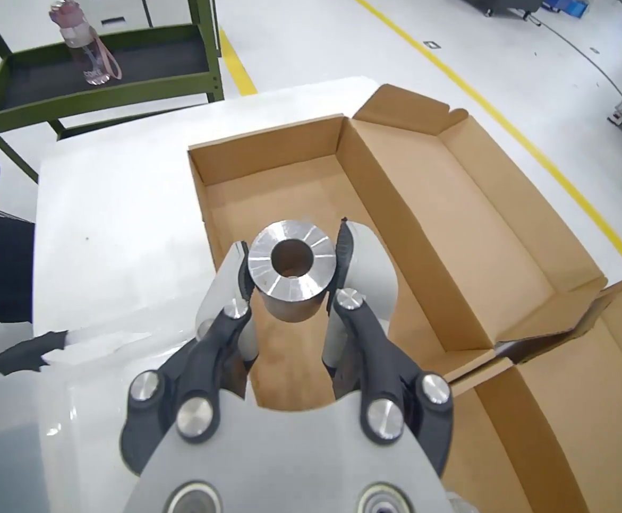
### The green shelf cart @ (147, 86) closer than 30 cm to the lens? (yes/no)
No.

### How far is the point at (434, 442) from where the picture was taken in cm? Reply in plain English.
The depth is 6.2 cm.

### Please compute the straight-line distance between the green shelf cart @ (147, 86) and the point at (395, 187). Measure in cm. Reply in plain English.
About 75.0 cm apart.

